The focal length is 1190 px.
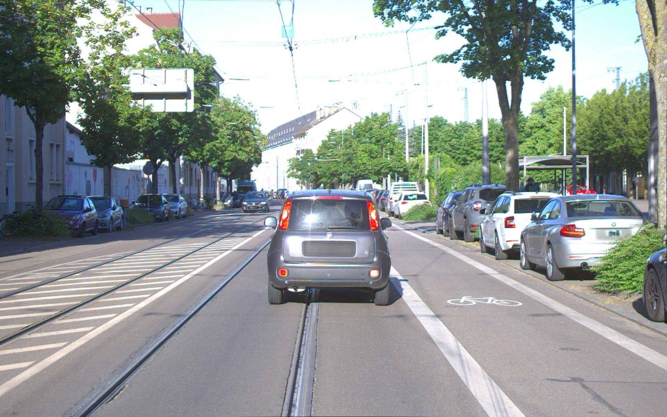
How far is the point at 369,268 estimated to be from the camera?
1468 cm

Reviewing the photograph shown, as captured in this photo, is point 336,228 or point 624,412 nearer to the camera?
point 624,412

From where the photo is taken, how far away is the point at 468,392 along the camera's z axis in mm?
9094

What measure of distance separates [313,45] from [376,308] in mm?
18957

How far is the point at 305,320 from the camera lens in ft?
44.8

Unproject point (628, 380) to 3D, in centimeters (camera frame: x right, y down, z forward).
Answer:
(247, 145, 988)

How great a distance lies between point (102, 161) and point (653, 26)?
5011cm

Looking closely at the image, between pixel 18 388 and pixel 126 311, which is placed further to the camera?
pixel 126 311

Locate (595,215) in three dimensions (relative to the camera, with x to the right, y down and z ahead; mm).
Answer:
(4324, 177, 19441)

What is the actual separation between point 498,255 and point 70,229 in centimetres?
1781

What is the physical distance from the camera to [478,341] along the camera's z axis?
40.1ft

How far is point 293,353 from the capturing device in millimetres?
10965

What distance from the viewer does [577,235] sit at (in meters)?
19.4

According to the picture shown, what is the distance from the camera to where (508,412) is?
838 cm

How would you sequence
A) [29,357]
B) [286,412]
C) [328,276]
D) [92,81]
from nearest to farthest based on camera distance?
[286,412] → [29,357] → [328,276] → [92,81]

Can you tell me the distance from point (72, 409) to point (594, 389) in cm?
402

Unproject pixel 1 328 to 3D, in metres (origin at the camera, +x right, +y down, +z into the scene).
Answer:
(-3.67, 1.37, 13.25)

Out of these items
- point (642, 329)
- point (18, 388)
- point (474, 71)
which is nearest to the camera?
point (18, 388)

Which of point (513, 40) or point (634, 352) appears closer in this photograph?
point (634, 352)

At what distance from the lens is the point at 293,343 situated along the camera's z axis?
11.9 meters

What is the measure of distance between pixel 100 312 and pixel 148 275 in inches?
245

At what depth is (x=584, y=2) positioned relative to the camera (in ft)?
133

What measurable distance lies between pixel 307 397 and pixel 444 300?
26.2 ft
